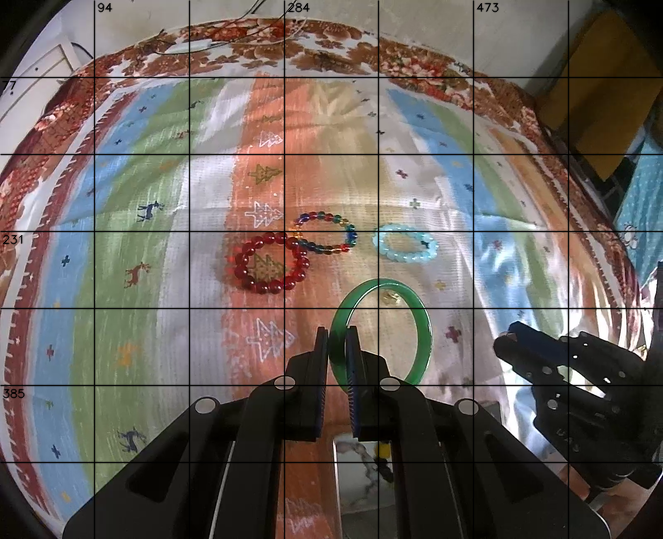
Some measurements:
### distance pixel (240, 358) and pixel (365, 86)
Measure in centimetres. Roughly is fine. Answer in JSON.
{"estimate_cm": 60}

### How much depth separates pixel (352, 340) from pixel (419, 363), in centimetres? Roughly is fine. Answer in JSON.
{"estimate_cm": 3}

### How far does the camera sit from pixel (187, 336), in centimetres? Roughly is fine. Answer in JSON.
{"estimate_cm": 19}

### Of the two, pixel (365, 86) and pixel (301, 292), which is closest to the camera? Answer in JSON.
{"estimate": "pixel (301, 292)"}

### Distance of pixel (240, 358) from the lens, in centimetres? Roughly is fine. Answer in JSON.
{"estimate_cm": 20}

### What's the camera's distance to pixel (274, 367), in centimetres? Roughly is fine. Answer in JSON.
{"estimate_cm": 20}

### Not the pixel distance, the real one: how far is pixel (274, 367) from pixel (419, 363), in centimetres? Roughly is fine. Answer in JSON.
{"estimate_cm": 12}

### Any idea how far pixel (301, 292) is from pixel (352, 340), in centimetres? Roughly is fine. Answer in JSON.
{"estimate_cm": 14}

